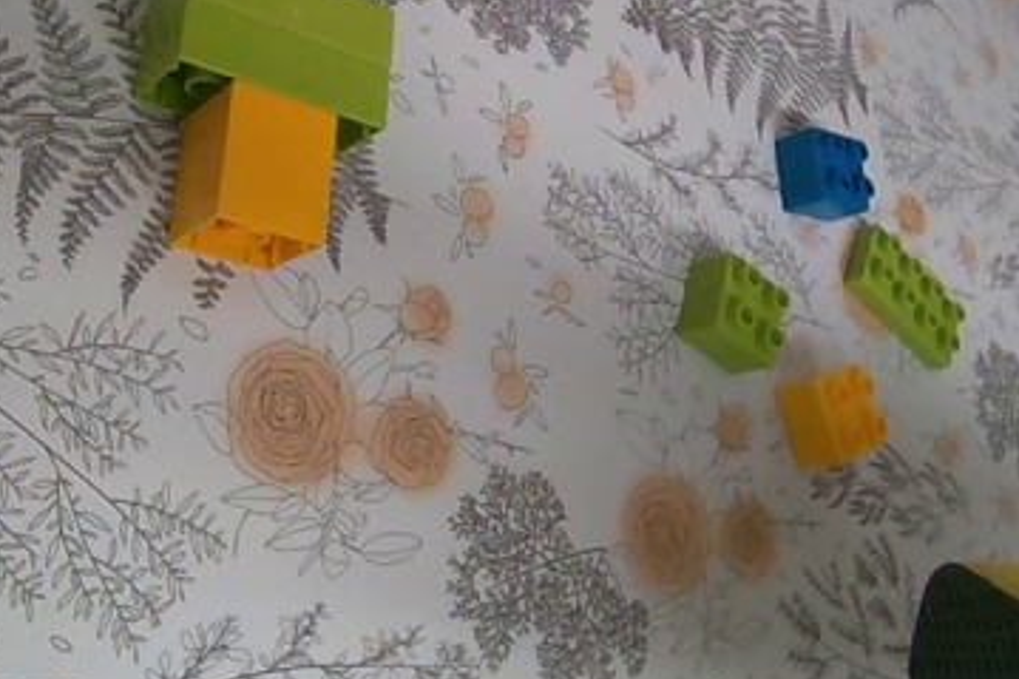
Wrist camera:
If the image were mirrored left to right before planning, on which side, right or left, would the blue brick at (824, 171) appear? Format: JSON -> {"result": "left"}
If you rotated this photo by 180 degrees, would the blue brick at (824, 171) be the higher of the two, compared with the loose orange brick at (830, 416)? Format: JSON -> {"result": "no"}
